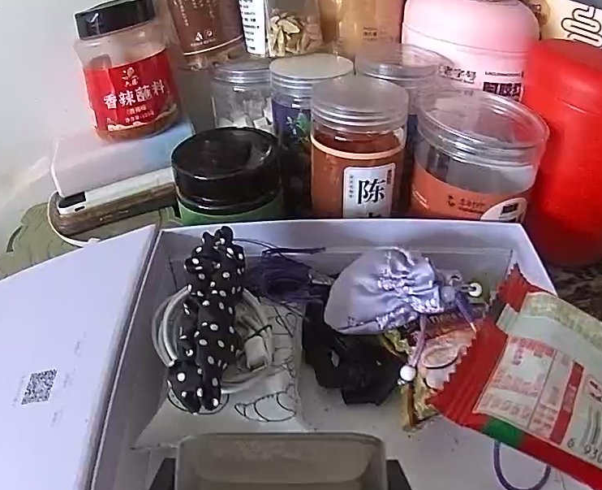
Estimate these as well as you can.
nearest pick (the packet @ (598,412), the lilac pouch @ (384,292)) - The packet.
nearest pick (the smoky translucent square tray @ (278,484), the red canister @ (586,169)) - The smoky translucent square tray.
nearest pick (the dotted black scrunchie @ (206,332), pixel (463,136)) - The dotted black scrunchie @ (206,332).
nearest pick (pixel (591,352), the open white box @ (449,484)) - Pixel (591,352).
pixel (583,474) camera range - 9.6 cm.
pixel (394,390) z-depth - 25.2 cm.
